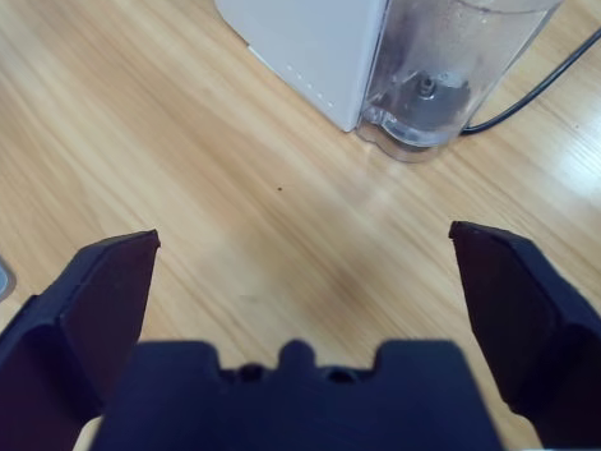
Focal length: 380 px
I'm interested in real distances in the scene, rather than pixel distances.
Euclidean distance the point at [311, 61] to the point at [223, 203]: 126 mm
measured distance the point at [46, 249] to the point at [58, 111]: 125 mm
the point at [46, 249] camera range: 288 mm
the point at [58, 111] depth value: 330 mm
distance between the point at [522, 351] and the point at [361, 156]: 249 mm
distance to the point at [223, 203] minus distance to the point at [522, 351]: 218 mm
